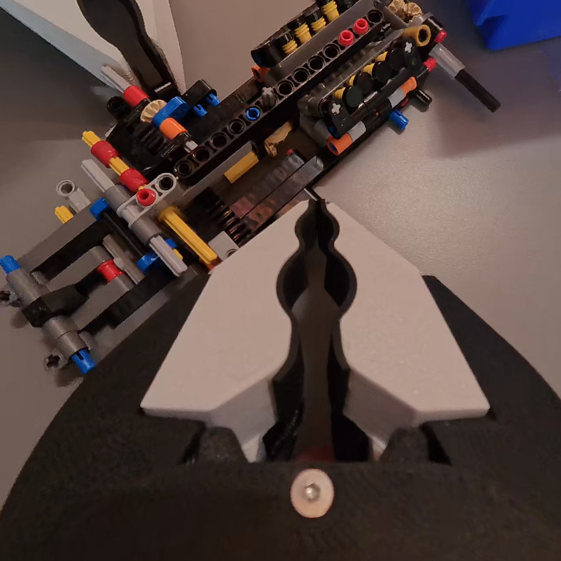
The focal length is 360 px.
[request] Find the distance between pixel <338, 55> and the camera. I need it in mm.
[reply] 129 millimetres
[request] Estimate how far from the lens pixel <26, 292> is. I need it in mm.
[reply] 146 millimetres
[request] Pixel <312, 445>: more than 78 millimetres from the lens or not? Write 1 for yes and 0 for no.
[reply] 1
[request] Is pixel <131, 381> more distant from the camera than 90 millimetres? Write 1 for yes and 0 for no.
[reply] 0
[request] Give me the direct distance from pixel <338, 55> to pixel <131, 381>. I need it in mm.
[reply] 128 millimetres
